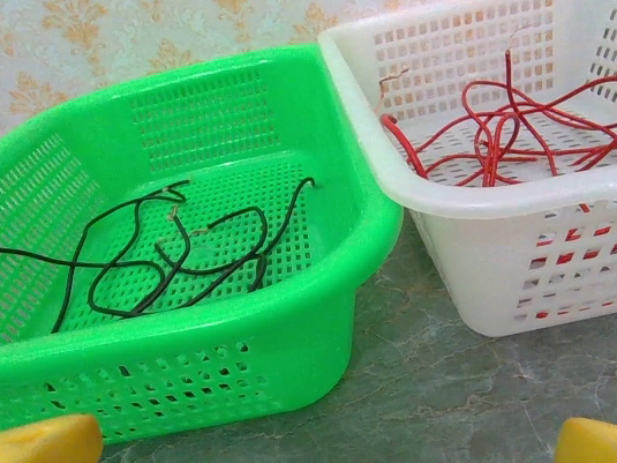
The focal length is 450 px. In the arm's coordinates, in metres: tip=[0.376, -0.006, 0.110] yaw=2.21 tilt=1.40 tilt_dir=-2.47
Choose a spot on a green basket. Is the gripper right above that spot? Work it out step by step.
Green basket: at (248, 124)
Spot straight below the gripper: below the picture
Error right in the picture: about -0.088 m
Error up in the picture: about 0.386 m
Picture right, in the arm's axes = (cos(yaw), sin(yaw)) = (cos(2.21), sin(2.21)) = (-0.597, 0.803)
Picture up, in the arm's axes = (-sin(yaw), cos(yaw)) = (-0.803, -0.597)
Move = error right * picture right + error up * picture up = -0.088 * (-0.597, 0.803) + 0.386 * (-0.803, -0.597) = (-0.257, -0.301) m
Target = tip + move = (0.376, -0.006) + (-0.257, -0.301) = (0.119, -0.307) m
Distance to move = sqrt((-0.257)^2 + (-0.301)^2) = 0.396 m
Lined up (within 0.02 m)? 0.396 >= 0.02, so no
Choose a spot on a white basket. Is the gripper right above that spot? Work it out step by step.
White basket: at (527, 261)
Spot straight below the gripper: below the picture
Error right in the picture: about 0.070 m
Error up in the picture: about 0.083 m
Picture right, in the arm's axes = (cos(yaw), sin(yaw)) = (cos(2.21), sin(2.21)) = (-0.597, 0.803)
Picture up, in the arm's axes = (-sin(yaw), cos(yaw)) = (-0.803, -0.597)
Move = error right * picture right + error up * picture up = 0.070 * (-0.597, 0.803) + 0.083 * (-0.803, -0.597) = (-0.108, 0.007) m
Target = tip + move = (0.376, -0.006) + (-0.108, 0.007) = (0.268, 0.001) m
Distance to move = sqrt((-0.108)^2 + 0.007^2) = 0.108 m
Lined up (within 0.02 m)? 0.108 >= 0.02, so no
